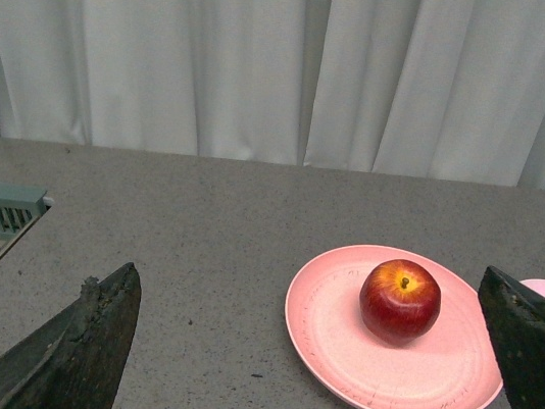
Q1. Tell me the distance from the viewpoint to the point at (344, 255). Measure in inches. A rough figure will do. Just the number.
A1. 20

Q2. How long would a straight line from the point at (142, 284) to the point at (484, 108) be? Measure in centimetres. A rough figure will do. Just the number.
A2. 59

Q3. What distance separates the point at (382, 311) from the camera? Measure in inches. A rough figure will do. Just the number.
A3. 15

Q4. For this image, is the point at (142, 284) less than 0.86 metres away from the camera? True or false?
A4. True

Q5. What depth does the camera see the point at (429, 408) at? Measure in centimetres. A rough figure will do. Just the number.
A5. 37

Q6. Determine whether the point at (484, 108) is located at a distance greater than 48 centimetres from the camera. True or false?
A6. True

